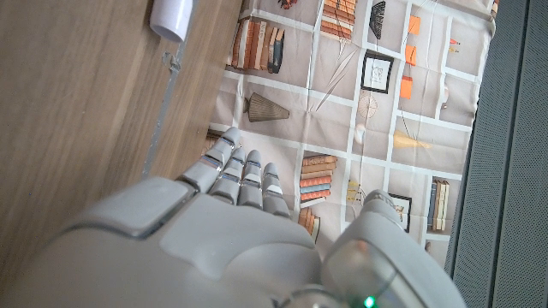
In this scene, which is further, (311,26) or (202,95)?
(311,26)

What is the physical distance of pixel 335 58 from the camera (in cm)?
57.4

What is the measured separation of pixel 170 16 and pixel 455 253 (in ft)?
5.289

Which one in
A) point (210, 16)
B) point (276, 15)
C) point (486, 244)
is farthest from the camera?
point (486, 244)

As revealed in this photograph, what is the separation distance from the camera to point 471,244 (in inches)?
42.13

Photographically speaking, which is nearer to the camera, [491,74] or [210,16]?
[210,16]

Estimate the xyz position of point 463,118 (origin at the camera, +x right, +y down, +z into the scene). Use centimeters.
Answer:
(63.8, -13.4, 65.2)

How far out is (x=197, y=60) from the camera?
1.124 feet

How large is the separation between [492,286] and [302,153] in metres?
1.273

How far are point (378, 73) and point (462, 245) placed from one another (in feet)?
3.767

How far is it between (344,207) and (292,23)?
0.530 metres

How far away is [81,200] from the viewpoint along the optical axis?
17.1 centimetres

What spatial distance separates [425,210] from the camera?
63.6 centimetres

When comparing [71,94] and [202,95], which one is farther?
[202,95]

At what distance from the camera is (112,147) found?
192 mm

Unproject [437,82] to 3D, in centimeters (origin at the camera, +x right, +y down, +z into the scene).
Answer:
(53.2, -24.0, 63.1)

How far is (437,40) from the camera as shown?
2.052 feet

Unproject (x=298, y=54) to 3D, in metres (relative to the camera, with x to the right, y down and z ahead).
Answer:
(0.061, -0.288, 0.557)

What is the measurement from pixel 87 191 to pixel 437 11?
0.953 m

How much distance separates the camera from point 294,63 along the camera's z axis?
1.825 feet

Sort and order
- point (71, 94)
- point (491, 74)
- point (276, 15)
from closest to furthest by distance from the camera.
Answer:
1. point (71, 94)
2. point (276, 15)
3. point (491, 74)

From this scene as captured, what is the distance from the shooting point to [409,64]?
61.2 centimetres

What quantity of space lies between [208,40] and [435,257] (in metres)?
0.891
